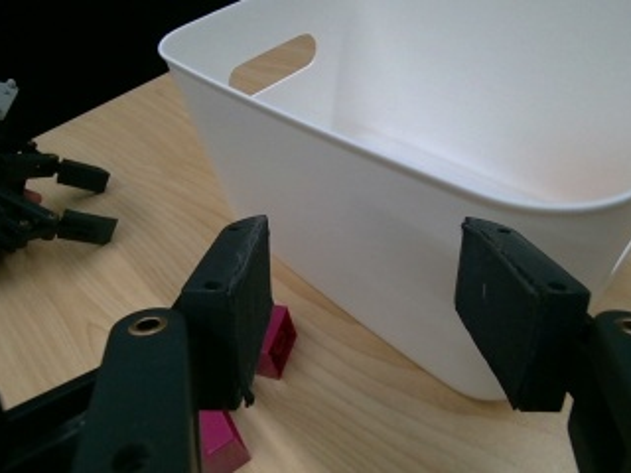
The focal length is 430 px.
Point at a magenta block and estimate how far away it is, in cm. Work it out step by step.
Position in the image: (275, 341)
Edge pixels: (270, 378), (287, 309)
Span in pixels = √((287 − 270)² + (378 − 309)²) = 71 px
Real span ≈ 4.1 cm
Depth = focal length × real span ÷ span in pixels = 430 × 4.1 ÷ 71 = 24.8 cm
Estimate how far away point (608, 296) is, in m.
0.259
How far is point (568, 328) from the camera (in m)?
0.071
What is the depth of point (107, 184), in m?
0.418
